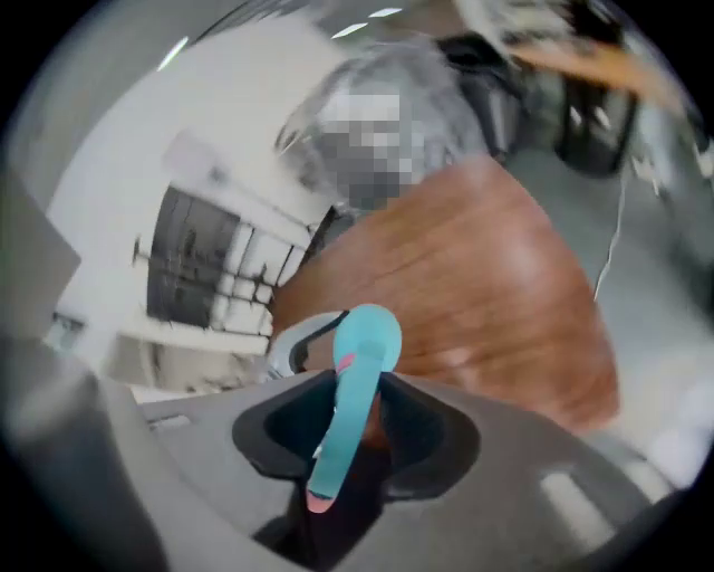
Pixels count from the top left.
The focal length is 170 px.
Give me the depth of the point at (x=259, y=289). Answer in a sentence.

I'd estimate 1621 millimeters.

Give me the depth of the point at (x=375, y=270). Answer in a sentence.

I'd estimate 401 millimeters.

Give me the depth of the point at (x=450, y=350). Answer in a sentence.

I'd estimate 249 millimeters.

